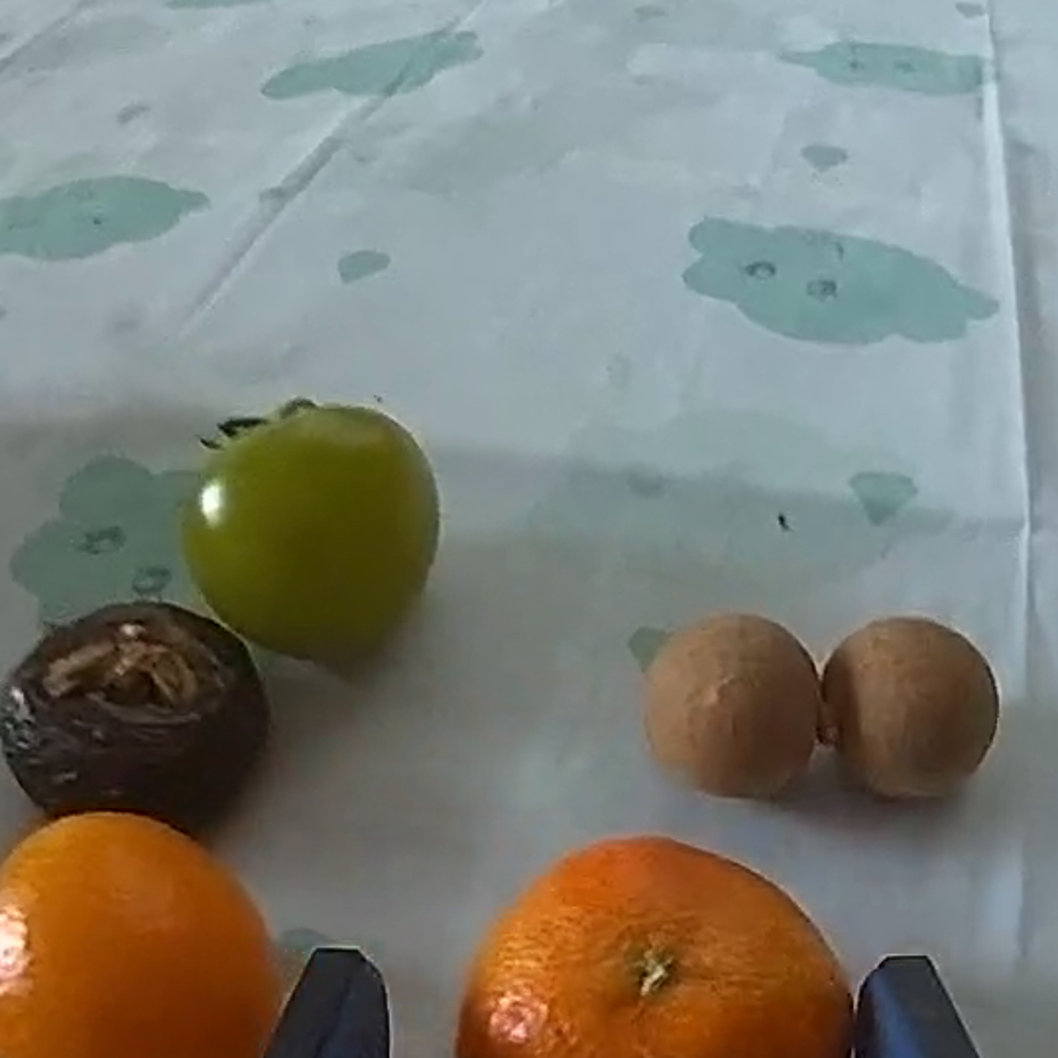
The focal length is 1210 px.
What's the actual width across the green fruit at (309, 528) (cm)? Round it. ~3 cm.
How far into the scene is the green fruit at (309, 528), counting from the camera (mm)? ~155 mm.
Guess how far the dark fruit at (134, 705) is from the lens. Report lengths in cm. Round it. ~15 cm.
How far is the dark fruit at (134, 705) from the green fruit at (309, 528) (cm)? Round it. ~3 cm.
